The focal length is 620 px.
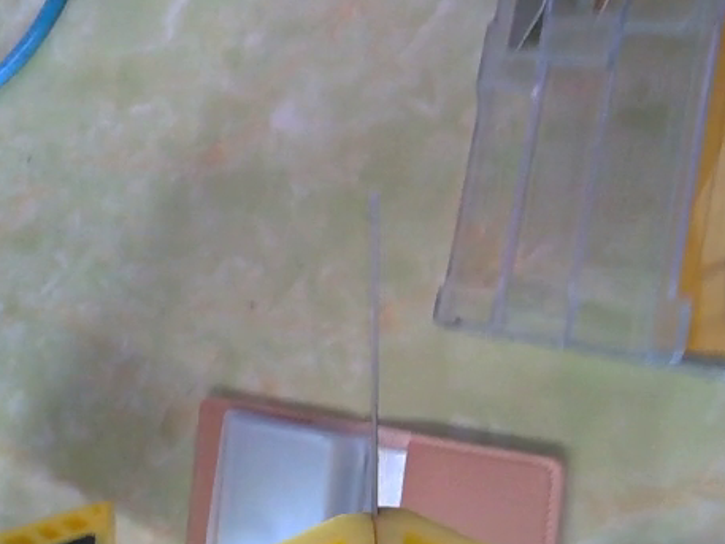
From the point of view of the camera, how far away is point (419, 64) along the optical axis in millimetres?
269

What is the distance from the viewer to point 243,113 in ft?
0.994

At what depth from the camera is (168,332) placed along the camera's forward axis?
30.3cm

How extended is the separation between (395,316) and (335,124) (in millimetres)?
92

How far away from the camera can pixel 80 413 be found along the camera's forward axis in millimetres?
318

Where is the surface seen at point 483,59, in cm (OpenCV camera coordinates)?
(5.0, -8.7, 25.7)

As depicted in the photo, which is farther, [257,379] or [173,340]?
[173,340]

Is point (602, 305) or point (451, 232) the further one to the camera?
point (451, 232)

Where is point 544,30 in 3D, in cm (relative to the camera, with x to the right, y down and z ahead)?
(7.0, -9.2, 23.9)

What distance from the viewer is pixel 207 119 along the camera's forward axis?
0.312 meters

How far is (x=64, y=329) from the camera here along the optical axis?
13.05 inches

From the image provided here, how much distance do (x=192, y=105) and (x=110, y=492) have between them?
0.654 ft

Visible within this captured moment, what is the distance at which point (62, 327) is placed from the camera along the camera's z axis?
0.332 m

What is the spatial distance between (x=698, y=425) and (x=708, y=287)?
9.4cm

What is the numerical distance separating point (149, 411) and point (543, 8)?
249 millimetres

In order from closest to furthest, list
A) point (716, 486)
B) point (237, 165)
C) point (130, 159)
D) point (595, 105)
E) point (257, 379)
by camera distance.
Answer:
point (716, 486), point (595, 105), point (257, 379), point (237, 165), point (130, 159)

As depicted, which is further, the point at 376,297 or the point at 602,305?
the point at 376,297

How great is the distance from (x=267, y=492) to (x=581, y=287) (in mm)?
154

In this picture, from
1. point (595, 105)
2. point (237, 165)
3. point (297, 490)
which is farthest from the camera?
point (237, 165)

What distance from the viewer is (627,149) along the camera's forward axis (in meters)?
0.226

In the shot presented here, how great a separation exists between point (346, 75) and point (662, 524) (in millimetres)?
220

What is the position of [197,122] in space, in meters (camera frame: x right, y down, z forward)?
(-0.083, -0.075, 0.314)

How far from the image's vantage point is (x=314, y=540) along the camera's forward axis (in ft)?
0.262
